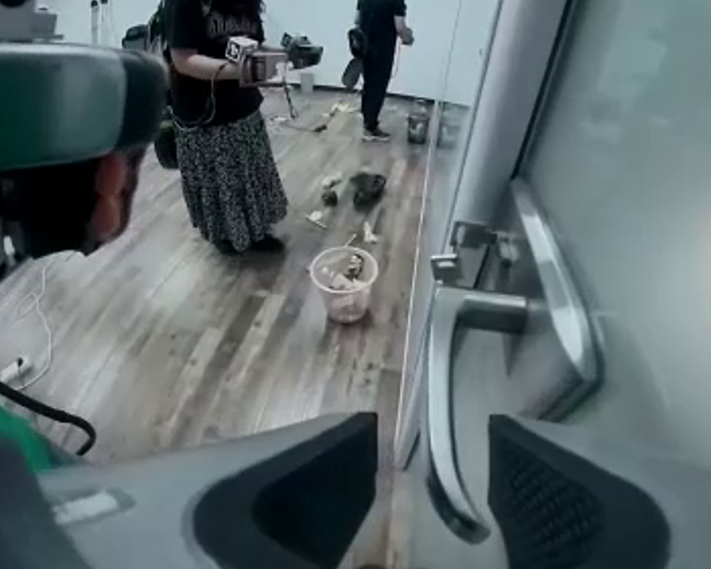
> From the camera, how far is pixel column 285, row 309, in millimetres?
1401 mm
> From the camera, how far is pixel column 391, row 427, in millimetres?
1031 mm
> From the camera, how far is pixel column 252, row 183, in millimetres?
1460 mm
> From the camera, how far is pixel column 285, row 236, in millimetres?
1726 mm
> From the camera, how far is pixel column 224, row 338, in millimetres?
1331 mm
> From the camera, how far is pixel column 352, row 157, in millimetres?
2349 mm
